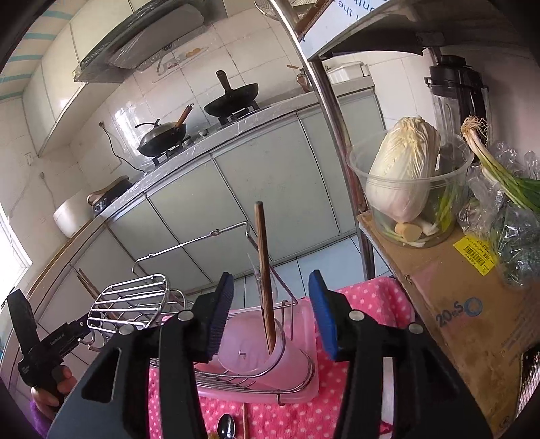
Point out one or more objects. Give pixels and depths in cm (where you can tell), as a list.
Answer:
- rack [135,301]
- cloth [371,297]: 28.5 cm
- cup [257,355]: 14.3 cm
- box [456,304]
- cabbage [405,169]: 26.2 cm
- spoon [226,427]

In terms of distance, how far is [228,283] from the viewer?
0.110 metres

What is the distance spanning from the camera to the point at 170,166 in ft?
2.647

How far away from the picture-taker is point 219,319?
0.084m

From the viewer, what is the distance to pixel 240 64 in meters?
1.034

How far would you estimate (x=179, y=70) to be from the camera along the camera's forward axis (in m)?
1.000

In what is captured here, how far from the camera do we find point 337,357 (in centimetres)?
6.3

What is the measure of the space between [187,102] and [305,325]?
141.6 centimetres

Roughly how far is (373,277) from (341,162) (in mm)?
378

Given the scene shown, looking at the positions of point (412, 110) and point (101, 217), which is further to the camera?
point (101, 217)

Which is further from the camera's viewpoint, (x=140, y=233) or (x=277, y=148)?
(x=140, y=233)

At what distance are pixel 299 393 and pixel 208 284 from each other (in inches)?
43.56

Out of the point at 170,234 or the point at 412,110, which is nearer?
the point at 412,110

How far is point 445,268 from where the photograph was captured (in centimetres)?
23.7

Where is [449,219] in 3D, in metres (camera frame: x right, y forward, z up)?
(0.300, 0.254, 0.007)

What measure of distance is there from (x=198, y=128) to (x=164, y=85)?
16.55 inches

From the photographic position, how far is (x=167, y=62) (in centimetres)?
95.0

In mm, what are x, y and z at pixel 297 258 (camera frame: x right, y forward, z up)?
(147, 1157, -197)
